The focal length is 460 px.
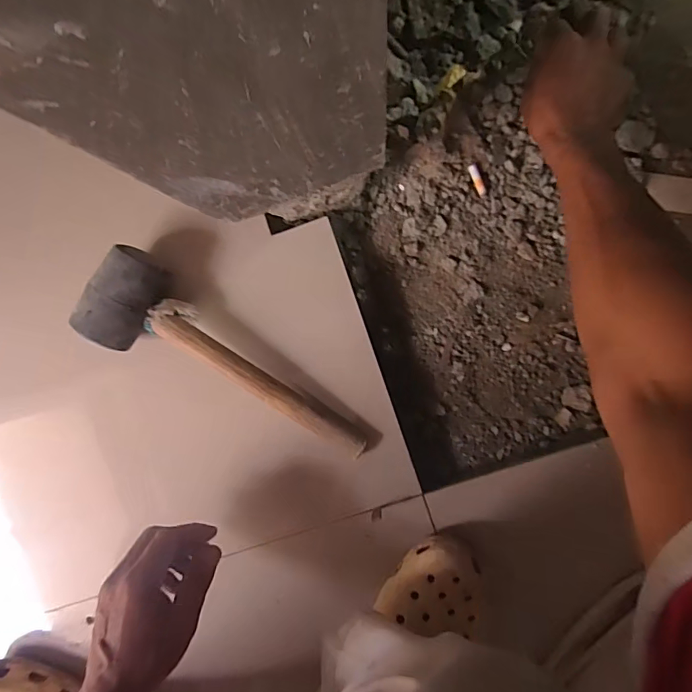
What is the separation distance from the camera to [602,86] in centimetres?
36.3

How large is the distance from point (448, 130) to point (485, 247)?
12.6 centimetres

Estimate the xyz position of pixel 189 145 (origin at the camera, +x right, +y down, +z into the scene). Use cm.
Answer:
(-7.1, -9.2, 21.4)

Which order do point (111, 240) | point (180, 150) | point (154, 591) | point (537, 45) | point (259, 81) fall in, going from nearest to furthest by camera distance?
1. point (259, 81)
2. point (180, 150)
3. point (154, 591)
4. point (537, 45)
5. point (111, 240)

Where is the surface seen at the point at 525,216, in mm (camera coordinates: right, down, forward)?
(187, -135, 477)

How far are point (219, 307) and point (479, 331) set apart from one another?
273mm

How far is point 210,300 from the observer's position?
473 mm

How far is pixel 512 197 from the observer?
0.477 meters

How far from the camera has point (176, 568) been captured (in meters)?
0.407

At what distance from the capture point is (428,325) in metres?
0.499

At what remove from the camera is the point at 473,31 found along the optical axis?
466 millimetres

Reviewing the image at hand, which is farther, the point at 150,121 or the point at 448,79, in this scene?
the point at 448,79

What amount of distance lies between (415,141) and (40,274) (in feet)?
2.060

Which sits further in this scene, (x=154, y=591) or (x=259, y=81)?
(x=154, y=591)

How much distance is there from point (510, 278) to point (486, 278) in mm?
26

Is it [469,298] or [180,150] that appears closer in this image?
[180,150]

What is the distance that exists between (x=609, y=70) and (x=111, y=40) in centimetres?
39.0

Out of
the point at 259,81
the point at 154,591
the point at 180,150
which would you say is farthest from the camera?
the point at 154,591

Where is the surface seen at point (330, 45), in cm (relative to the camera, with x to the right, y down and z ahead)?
(-0.6, -11.3, 17.5)

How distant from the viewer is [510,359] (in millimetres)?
493

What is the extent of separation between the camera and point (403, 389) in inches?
19.66

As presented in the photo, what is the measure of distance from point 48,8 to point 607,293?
11.31 inches

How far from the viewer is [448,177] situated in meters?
0.475
